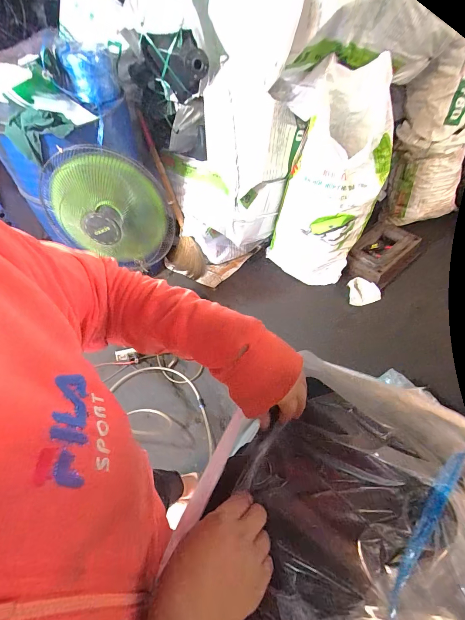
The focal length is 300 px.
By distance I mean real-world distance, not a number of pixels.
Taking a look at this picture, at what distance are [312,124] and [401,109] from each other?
1007mm

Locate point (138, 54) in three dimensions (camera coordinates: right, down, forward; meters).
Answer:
(-0.415, -1.127, 1.313)

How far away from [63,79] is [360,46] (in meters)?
1.218

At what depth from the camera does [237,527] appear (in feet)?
0.837

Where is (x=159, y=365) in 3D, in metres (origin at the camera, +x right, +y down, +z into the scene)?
(-0.358, 0.271, 1.456)

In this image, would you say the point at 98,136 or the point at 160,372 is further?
the point at 160,372

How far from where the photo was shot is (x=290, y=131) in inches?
51.46

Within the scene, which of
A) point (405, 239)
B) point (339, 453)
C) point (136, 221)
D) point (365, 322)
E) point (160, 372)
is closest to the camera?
point (339, 453)

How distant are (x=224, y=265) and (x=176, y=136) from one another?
753mm

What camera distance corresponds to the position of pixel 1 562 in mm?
137

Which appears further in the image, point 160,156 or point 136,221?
point 160,156

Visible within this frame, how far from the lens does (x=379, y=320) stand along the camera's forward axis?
1.561 m

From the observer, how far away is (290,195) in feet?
4.905

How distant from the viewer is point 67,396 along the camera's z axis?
0.684 ft

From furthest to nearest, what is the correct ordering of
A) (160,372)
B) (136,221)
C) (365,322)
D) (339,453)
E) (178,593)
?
1. (365,322)
2. (160,372)
3. (136,221)
4. (339,453)
5. (178,593)

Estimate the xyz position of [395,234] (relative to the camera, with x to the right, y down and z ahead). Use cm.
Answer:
(104.8, -48.7, 191.0)

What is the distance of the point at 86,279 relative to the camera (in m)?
0.308

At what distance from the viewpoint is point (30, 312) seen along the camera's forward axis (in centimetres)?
20.7

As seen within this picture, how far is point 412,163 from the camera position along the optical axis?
1.825 meters

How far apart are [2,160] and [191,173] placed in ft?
2.721

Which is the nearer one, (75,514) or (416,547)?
(75,514)

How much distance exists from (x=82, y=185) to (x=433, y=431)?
107.4 centimetres

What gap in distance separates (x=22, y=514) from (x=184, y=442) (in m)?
1.171
